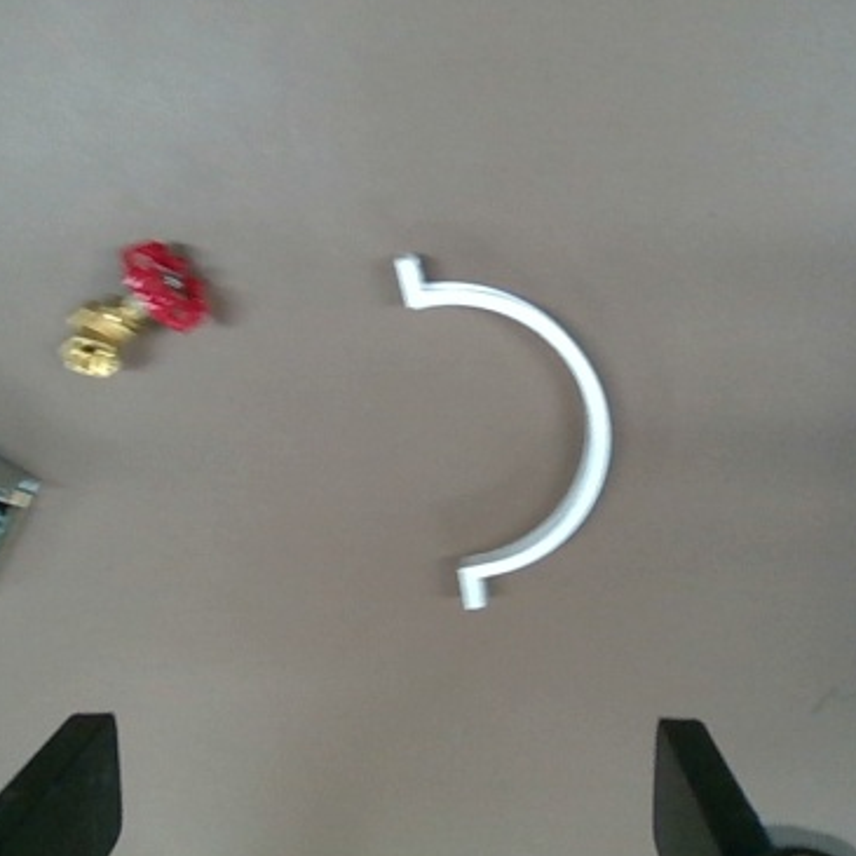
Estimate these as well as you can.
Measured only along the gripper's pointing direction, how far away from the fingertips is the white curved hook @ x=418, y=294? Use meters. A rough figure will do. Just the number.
0.31
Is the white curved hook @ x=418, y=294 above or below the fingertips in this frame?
Above
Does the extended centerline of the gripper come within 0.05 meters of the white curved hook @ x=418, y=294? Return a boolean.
False
